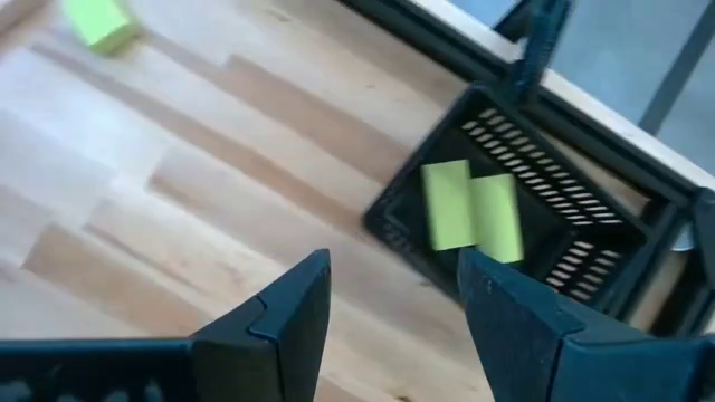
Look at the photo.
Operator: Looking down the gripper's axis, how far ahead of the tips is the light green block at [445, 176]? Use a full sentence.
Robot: The forward offset of the light green block at [445, 176] from the gripper's fingertips along the gripper's pointing direction is 5.8 in.
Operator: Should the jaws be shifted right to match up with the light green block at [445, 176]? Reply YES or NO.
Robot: YES
